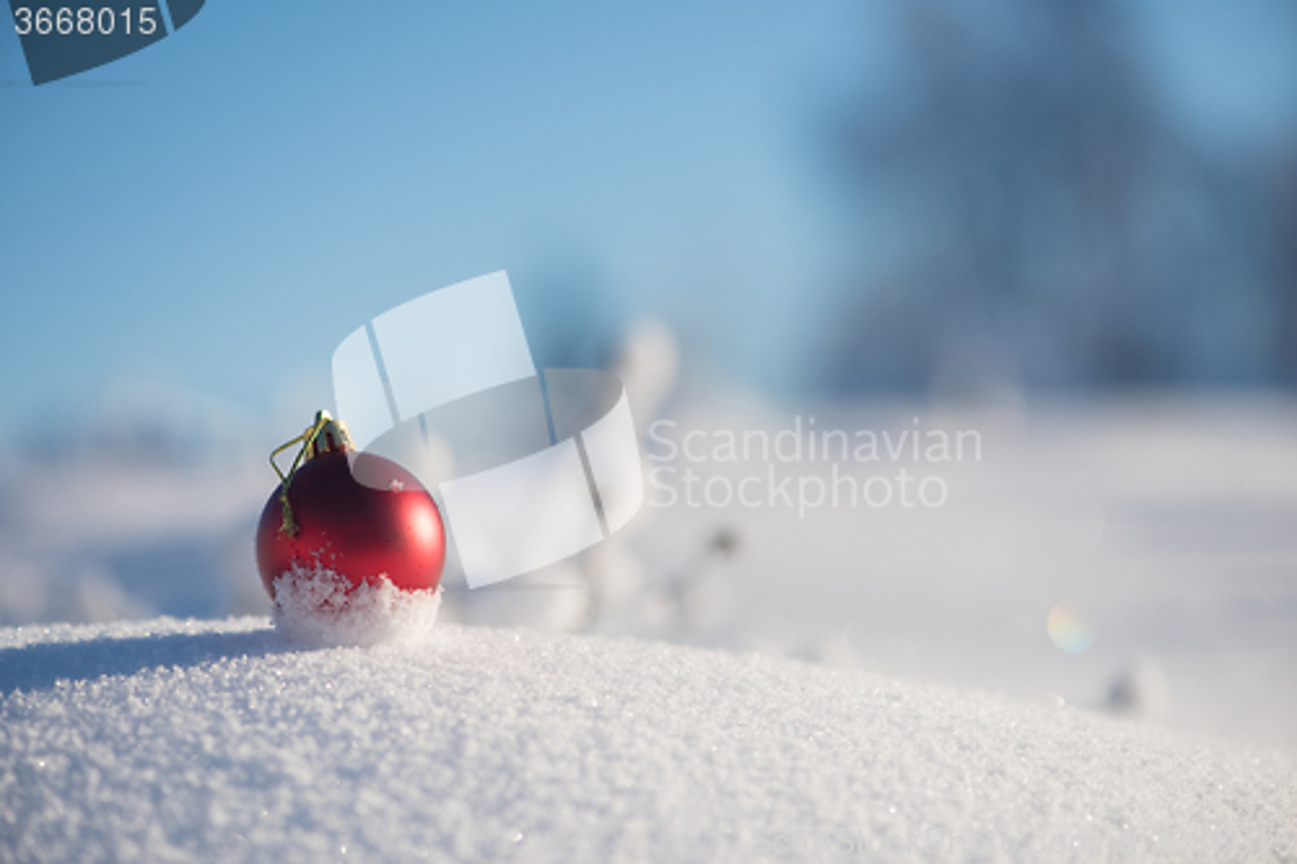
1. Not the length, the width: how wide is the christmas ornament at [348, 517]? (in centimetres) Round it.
6 cm.
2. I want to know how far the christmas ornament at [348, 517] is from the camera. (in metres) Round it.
0.29 m.
